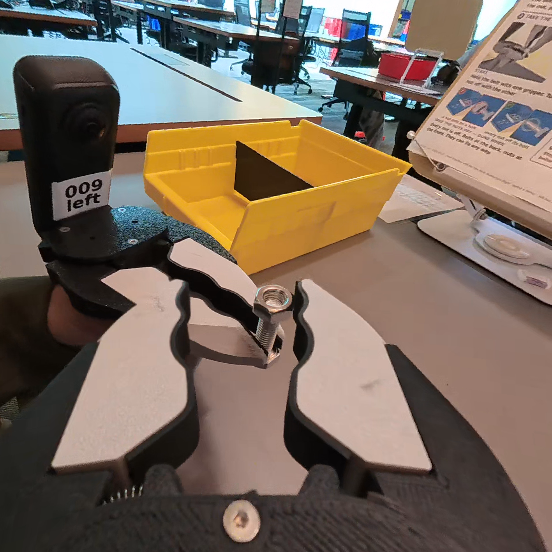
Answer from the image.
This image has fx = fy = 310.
Is the bolt at (266,333) less than 9.4 inches away from where the picture was taken?
A: No
B: Yes
Answer: B
Report the depth value at the yellow bin at (292,219).
A: 39 inches
B: 14 inches
C: 23 inches
D: 8 inches
Answer: B
Is the stand at (535,98) located more distant from the camera compared to the spot at pixel (514,356)?
A: Yes
B: No
Answer: A
What's nearer the camera in this picture, the nut at (272,298) or the spot at pixel (395,378)?
A: the spot at pixel (395,378)
B: the nut at (272,298)
Answer: A
For the spot at pixel (297,296) and the spot at pixel (277,404), which is farther from the camera?
A: the spot at pixel (297,296)
B: the spot at pixel (277,404)
Answer: B
Looking at this photo, would you say the spot at pixel (0,13) is nearer to the camera than the spot at pixel (16,73)?
A: Yes
B: No
Answer: B
I'm checking: the spot at pixel (374,279) further than 30 inches from the camera?
A: Yes
B: No
Answer: B
